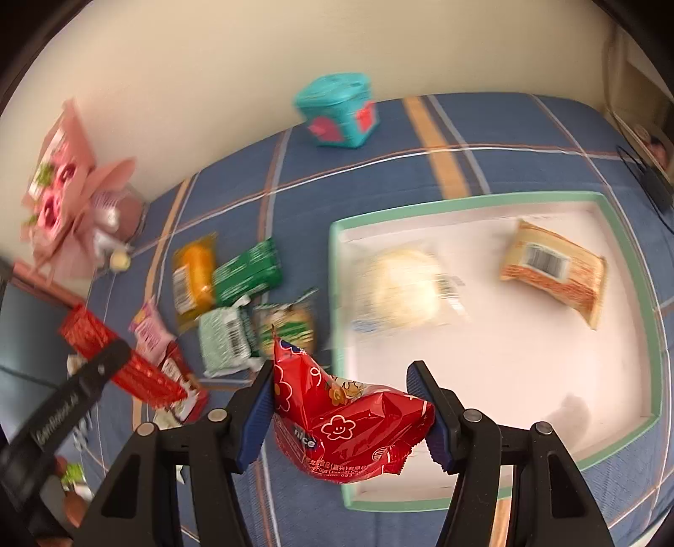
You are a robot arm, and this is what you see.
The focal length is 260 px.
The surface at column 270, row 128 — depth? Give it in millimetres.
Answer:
Close to 387 mm.
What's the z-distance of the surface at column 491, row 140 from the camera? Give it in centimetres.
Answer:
Depth: 23.4 cm.
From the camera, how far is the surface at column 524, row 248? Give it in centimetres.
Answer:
Roughly 15.9 cm from the viewpoint.
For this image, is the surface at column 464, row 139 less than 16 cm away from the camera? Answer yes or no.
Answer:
No
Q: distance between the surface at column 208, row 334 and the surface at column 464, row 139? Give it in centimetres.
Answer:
It's about 35.4 cm.
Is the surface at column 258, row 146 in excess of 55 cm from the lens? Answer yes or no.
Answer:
No
